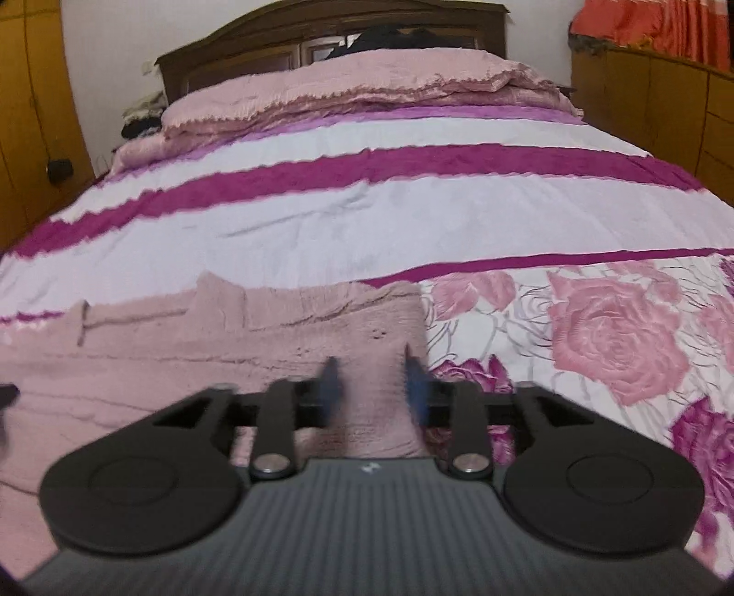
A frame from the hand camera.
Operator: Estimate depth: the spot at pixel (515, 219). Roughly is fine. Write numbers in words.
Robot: Three hundred nine millimetres.
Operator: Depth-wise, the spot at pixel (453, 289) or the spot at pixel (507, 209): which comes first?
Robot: The spot at pixel (453, 289).
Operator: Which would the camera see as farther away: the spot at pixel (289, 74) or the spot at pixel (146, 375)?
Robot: The spot at pixel (289, 74).
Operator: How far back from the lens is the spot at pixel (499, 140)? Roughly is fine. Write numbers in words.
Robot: Five hundred ninety-three millimetres.
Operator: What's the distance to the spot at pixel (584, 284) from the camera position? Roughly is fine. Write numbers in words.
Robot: Two hundred twenty-two millimetres.
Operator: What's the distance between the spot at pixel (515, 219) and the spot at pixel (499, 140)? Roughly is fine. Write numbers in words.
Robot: Three hundred seventy-three millimetres.
